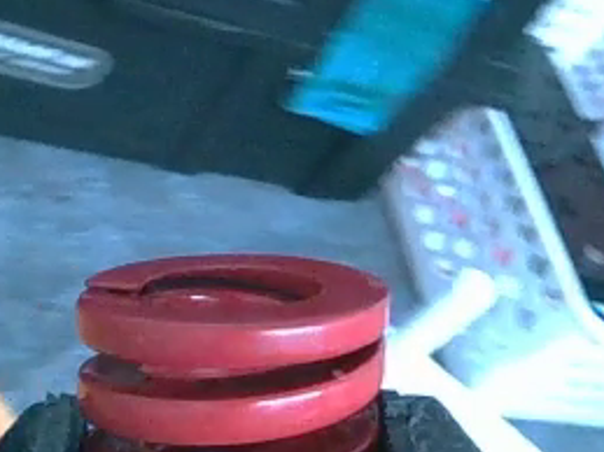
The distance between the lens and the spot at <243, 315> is 8.5cm.
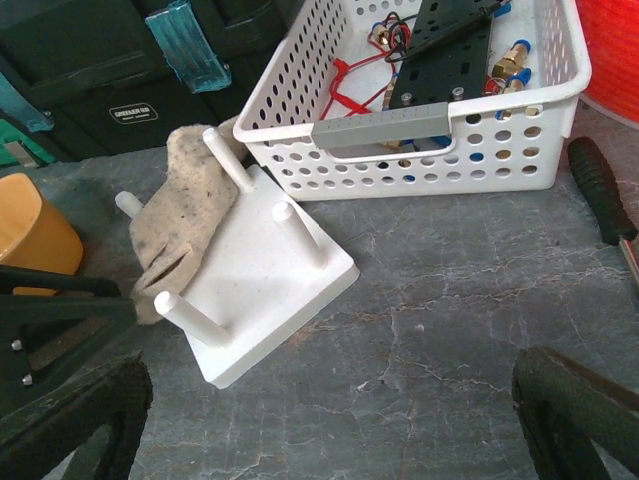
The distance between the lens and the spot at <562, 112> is 19.5cm.
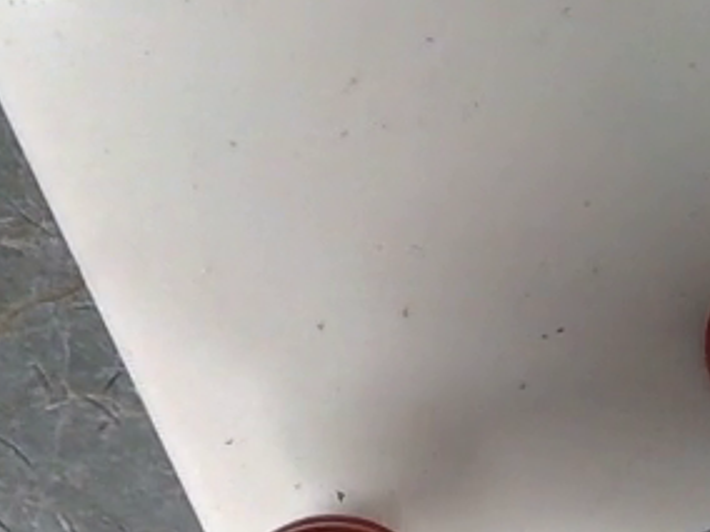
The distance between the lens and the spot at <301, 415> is 16.0cm.
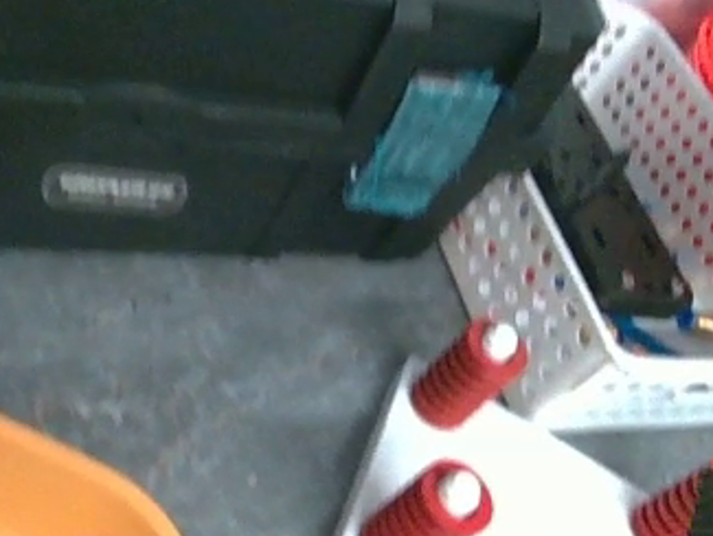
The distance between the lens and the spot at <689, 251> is 58.2cm.
